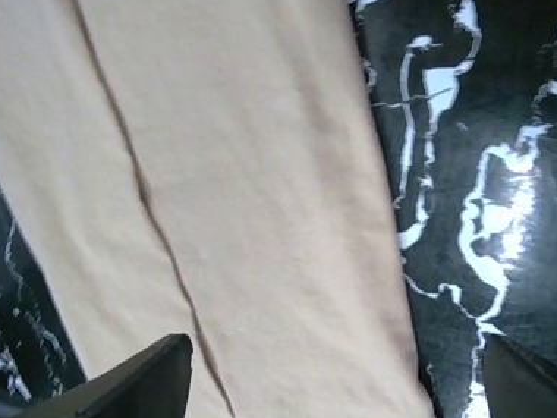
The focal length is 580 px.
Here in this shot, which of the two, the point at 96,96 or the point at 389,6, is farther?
the point at 96,96

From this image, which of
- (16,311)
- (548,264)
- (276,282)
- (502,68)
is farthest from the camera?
(16,311)

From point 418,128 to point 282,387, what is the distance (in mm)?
176

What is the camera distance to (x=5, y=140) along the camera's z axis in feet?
1.101

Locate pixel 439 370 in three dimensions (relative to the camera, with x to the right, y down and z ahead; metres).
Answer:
(0.085, 0.086, 0.292)

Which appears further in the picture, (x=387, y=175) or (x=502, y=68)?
(x=387, y=175)

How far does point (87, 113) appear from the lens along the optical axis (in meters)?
0.307

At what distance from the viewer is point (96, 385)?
0.108 meters

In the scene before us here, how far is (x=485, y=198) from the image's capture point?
0.814 feet

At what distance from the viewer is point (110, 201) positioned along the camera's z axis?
1.073ft

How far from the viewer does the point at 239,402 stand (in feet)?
1.152

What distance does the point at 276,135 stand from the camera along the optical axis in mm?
274

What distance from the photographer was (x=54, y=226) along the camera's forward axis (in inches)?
13.77

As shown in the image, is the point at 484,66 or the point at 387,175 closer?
the point at 484,66

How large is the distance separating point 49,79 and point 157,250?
0.101 metres

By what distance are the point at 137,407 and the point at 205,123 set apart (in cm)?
19.1

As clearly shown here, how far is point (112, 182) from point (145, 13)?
0.300 ft

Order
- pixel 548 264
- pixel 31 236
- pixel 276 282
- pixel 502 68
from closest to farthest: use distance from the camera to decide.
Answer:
1. pixel 502 68
2. pixel 548 264
3. pixel 276 282
4. pixel 31 236

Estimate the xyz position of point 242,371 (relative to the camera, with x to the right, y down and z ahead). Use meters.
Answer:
(-0.022, 0.098, 0.342)

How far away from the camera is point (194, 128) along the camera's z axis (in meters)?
0.289

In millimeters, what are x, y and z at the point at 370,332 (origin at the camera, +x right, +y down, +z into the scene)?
(48, 65, 294)

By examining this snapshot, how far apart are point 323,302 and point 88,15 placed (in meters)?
0.177

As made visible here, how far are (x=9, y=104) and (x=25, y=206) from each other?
0.061 meters
